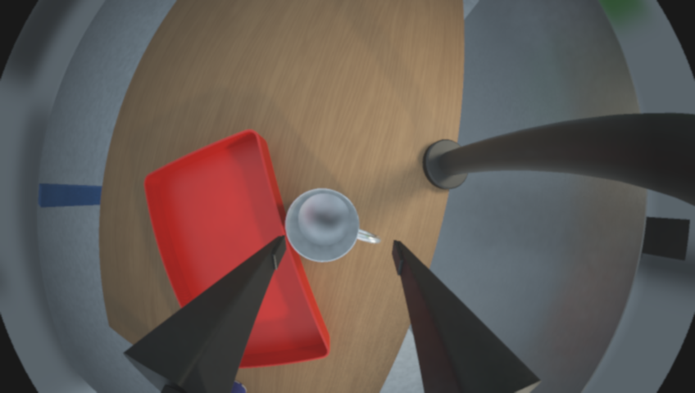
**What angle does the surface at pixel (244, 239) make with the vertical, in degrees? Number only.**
90

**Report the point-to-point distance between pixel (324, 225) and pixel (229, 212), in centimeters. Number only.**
17.0

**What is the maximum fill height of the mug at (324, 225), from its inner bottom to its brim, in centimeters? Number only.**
7.8

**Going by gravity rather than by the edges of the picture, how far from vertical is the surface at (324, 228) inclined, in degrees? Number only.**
90

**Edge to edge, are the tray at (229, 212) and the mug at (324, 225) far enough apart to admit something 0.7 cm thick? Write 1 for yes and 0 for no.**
1

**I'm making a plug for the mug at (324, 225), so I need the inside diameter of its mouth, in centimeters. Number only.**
9.5

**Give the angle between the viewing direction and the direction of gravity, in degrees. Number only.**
4

